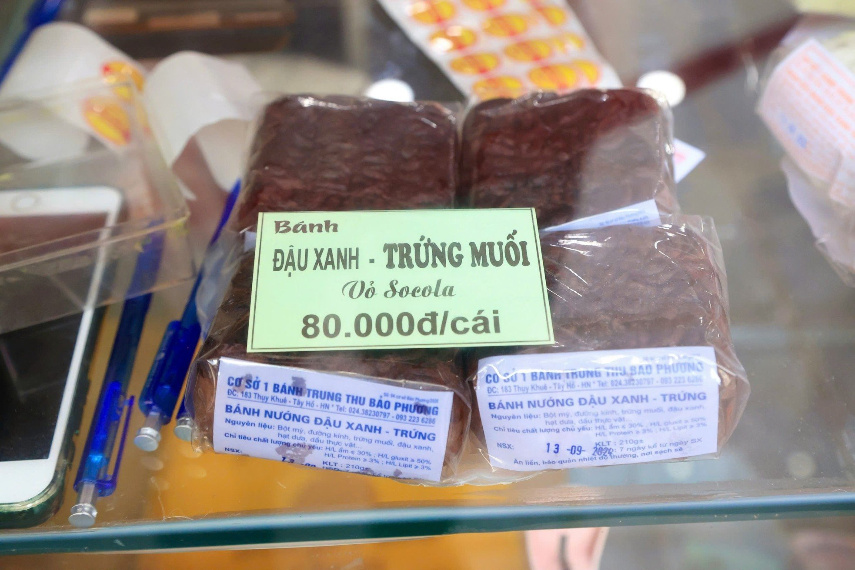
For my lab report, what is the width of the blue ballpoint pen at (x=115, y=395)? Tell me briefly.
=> Something like 0.011 m.
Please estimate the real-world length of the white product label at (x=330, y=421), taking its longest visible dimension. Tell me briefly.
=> I'd guess 0.068 m.
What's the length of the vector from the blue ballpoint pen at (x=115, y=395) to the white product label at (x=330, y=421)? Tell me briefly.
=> Straight line: 0.086 m.
